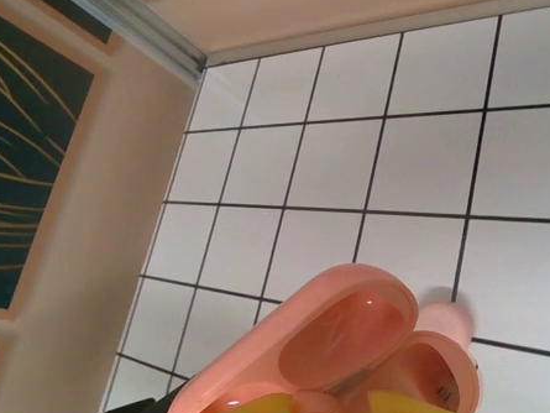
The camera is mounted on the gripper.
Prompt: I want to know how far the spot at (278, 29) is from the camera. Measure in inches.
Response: 25.1

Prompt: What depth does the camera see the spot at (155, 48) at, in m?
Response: 0.710

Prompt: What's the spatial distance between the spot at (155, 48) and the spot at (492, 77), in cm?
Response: 46.8

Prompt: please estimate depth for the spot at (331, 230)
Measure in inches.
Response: 18.9

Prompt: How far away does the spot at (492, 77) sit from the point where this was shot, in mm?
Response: 430

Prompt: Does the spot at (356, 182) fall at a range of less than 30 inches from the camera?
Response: Yes.

